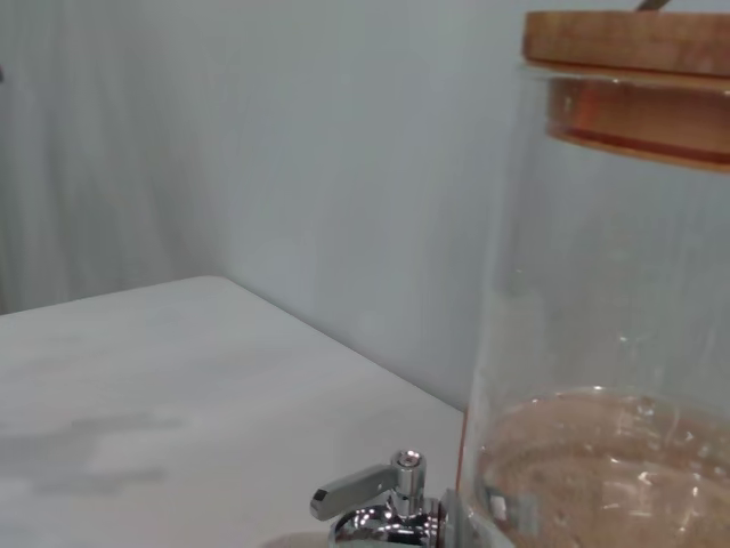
Between the faucet at (380,507) and pixel (227,506), which is nearer the lens?
the faucet at (380,507)
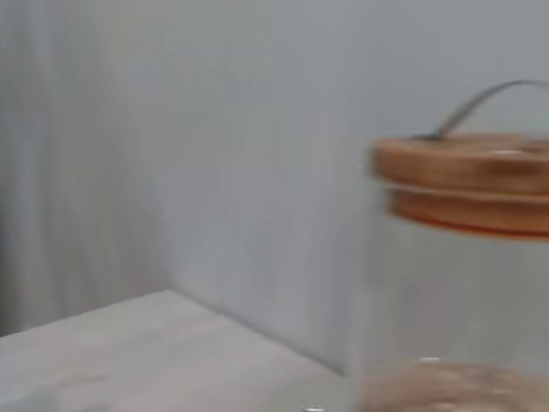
Between pixel (323,329) and pixel (43,136), which is nearer the lens?
pixel (323,329)
